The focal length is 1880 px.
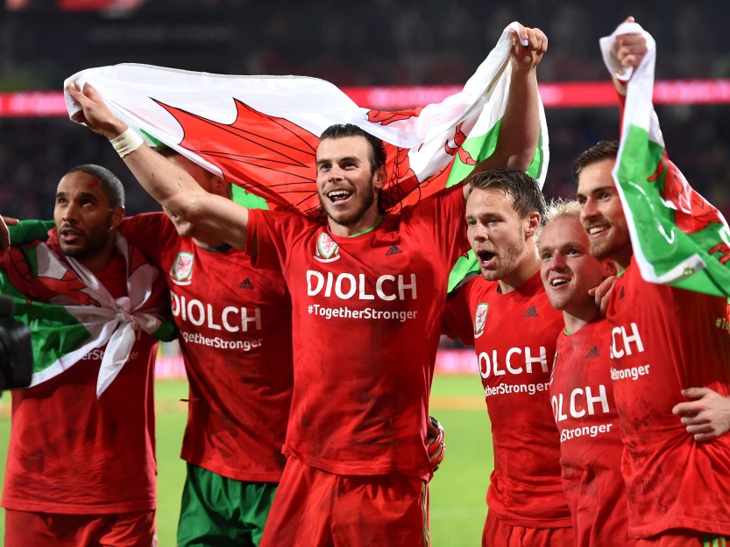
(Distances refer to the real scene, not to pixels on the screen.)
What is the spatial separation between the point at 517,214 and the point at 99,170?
2.89m

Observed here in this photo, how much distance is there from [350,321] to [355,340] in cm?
8

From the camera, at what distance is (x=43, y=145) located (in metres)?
63.2

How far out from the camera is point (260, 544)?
325 inches

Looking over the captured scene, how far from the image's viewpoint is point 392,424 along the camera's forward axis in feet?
26.8

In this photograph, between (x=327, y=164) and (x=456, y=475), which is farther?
(x=456, y=475)

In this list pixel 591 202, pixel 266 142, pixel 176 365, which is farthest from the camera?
pixel 176 365

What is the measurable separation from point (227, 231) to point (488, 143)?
147 centimetres

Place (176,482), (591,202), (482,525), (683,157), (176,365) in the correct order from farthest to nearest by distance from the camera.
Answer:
(683,157), (176,365), (176,482), (482,525), (591,202)

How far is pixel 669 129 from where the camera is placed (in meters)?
64.2

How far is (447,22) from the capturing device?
56118mm

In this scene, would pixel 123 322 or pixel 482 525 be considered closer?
pixel 123 322

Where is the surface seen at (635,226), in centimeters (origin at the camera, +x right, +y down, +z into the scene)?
(94, -16, 656)

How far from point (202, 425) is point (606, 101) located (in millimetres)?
45933

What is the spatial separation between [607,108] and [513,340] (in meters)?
55.9

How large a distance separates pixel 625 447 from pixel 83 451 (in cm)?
354

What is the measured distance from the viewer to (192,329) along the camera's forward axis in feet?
32.2

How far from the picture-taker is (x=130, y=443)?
10066mm

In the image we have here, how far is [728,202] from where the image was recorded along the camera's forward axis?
6031cm

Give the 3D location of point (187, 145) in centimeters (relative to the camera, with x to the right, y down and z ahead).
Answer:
(-91, -65, 960)

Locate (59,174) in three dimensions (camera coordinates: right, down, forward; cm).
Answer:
(-995, -322, 6131)

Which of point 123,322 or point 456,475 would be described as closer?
point 123,322

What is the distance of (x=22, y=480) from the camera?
9935 mm
